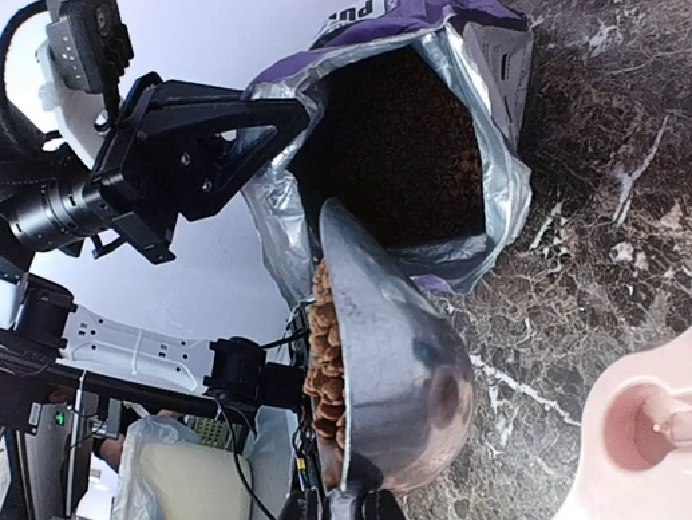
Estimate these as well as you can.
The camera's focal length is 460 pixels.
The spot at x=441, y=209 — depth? 0.326 m
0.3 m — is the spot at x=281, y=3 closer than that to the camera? no
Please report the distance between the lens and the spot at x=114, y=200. 0.197 m
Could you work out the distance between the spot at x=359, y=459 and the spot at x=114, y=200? 0.172 m
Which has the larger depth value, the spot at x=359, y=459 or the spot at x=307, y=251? the spot at x=307, y=251
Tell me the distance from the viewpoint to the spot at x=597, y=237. 0.243 m
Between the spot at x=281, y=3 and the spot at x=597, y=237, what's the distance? 0.572 m
